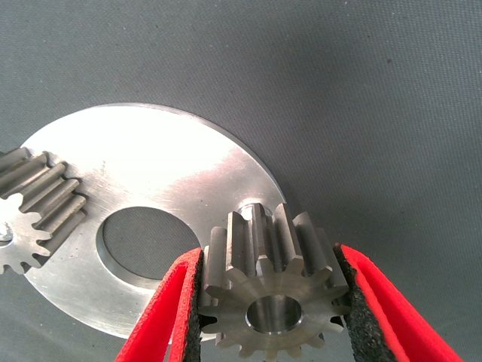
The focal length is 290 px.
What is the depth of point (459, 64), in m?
0.104
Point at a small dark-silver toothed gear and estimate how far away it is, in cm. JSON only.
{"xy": [266, 290], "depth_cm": 7.5}
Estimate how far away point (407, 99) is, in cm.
10.9
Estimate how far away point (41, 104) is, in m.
0.112
